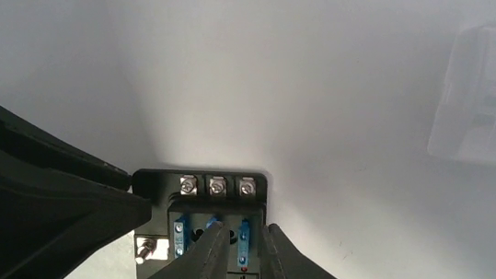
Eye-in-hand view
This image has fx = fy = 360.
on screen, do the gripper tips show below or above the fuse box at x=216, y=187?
Below
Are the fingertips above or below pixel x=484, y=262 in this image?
Above
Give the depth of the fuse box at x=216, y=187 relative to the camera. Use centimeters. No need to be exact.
19 cm
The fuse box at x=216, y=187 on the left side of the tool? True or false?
True
